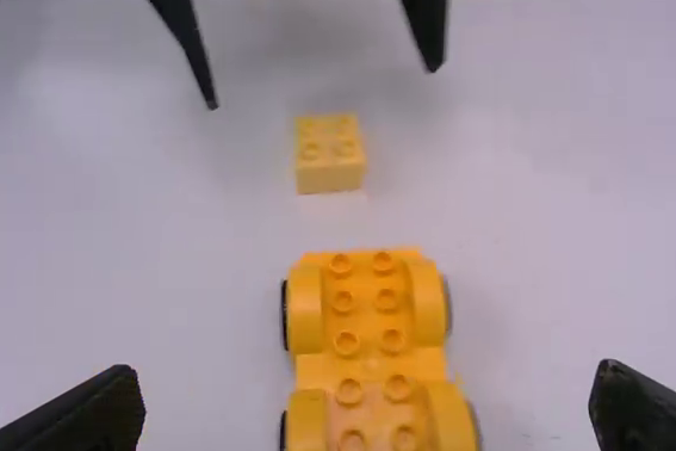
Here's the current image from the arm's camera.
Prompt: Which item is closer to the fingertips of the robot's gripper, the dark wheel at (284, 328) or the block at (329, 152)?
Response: the dark wheel

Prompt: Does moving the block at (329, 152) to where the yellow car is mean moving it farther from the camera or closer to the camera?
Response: closer

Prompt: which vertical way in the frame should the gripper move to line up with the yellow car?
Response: down

